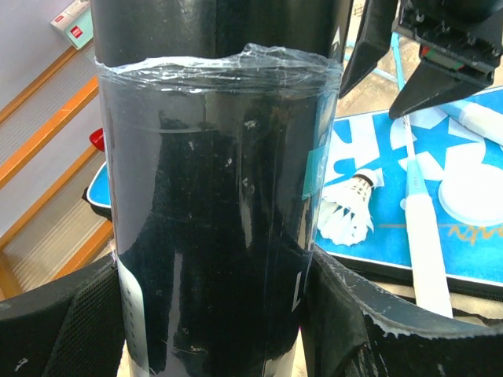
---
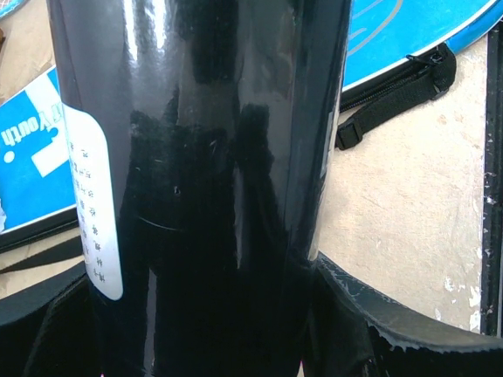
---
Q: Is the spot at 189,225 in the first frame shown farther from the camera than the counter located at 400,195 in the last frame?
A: no
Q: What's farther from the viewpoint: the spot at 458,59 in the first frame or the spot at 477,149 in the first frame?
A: the spot at 477,149 in the first frame
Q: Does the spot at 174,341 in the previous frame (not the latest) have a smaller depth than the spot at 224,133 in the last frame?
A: no
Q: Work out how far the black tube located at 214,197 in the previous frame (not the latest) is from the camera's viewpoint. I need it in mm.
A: 80 mm
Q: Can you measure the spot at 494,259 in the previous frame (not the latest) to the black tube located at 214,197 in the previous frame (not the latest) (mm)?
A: 314 mm
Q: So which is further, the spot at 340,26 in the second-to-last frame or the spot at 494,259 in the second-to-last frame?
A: the spot at 494,259 in the second-to-last frame
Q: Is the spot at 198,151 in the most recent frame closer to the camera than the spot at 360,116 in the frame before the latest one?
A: yes
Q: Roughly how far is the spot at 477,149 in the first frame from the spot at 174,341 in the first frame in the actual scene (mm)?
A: 374 mm
